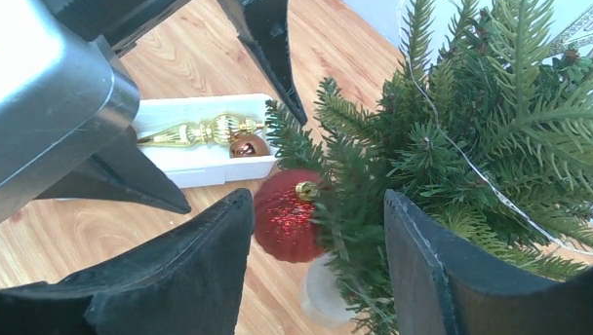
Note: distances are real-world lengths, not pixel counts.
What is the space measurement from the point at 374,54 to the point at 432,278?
2.194 feet

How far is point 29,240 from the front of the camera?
0.48 metres

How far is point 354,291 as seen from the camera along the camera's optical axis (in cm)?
20.1

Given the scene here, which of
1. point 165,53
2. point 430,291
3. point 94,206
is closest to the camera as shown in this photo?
point 430,291

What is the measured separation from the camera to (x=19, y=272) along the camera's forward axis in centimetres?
46.1

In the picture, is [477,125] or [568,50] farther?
[477,125]

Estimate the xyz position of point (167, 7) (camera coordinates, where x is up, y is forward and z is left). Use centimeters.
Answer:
(4.9, 13.0, 3.9)

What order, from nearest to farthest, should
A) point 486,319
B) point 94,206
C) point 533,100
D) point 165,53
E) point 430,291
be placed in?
point 486,319 < point 430,291 < point 533,100 < point 94,206 < point 165,53

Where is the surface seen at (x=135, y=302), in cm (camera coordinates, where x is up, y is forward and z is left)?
(-2.0, 6.7, 2.4)

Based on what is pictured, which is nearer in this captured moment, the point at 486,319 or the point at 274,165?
the point at 486,319

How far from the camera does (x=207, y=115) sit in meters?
0.54

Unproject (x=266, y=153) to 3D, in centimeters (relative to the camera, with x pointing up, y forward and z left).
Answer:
(1.8, 52.7, 3.6)

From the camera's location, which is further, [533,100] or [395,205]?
[533,100]

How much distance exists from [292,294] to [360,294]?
0.30 m

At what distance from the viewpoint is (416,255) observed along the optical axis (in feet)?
0.29

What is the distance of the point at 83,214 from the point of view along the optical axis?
49.9 cm

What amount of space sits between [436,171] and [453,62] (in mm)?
56

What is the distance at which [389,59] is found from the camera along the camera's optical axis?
2.288ft

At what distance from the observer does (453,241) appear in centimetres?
9.4

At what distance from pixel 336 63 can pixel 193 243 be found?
0.61 m

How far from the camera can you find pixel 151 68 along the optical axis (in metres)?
0.61

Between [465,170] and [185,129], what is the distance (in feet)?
1.40

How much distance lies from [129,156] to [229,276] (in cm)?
11.9
